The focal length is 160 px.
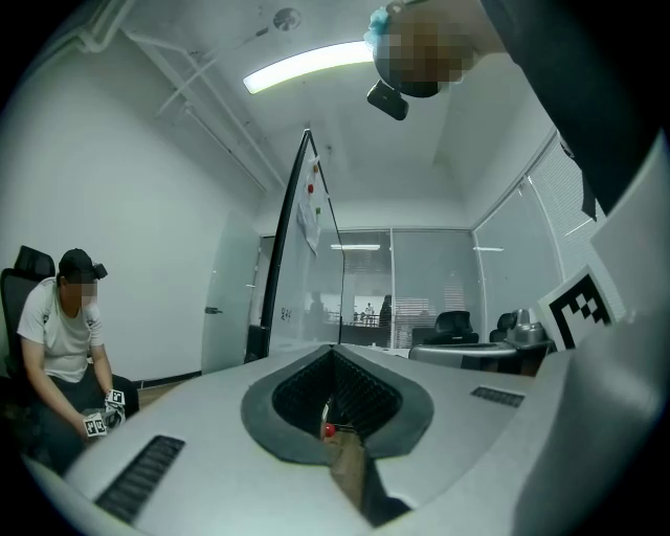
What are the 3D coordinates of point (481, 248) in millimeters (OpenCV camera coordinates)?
(2033, -268, 1717)

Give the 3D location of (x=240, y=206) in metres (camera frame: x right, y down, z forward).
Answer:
(-1.560, -1.016, 2.296)

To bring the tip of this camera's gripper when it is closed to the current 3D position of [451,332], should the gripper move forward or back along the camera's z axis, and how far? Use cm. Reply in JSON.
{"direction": "forward", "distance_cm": 90.1}

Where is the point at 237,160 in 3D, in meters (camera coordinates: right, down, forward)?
(-1.588, -1.756, 2.044)

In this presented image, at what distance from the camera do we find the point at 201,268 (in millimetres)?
1671

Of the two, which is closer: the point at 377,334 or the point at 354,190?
the point at 377,334

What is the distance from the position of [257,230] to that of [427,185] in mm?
3034

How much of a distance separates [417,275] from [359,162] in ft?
6.744

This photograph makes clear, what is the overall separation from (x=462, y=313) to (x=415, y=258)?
3.548 ft

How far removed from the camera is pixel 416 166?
2295 mm

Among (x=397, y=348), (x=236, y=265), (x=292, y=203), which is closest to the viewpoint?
(x=292, y=203)

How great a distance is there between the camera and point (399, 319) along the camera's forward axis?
1855 millimetres

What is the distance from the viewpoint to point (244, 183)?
2338mm

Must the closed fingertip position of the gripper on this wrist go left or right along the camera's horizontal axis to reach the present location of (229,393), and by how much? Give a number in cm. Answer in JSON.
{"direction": "left", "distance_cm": 5.3}

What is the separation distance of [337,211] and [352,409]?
2.475 meters

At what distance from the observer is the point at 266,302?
0.255 meters

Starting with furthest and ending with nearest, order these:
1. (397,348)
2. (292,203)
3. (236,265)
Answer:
(236,265) > (397,348) > (292,203)

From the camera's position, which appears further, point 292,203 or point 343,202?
point 343,202

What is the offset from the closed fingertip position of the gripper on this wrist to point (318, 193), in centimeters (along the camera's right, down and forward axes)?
(-6.3, -31.7, 41.3)

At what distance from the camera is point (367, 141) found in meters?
1.999

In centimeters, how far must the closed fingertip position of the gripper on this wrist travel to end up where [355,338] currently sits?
203.4

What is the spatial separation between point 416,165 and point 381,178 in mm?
704

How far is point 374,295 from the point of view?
201.7 cm

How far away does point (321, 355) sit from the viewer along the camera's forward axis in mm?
93

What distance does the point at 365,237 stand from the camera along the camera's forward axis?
221.8cm

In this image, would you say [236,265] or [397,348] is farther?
[236,265]

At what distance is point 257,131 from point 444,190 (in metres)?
3.048
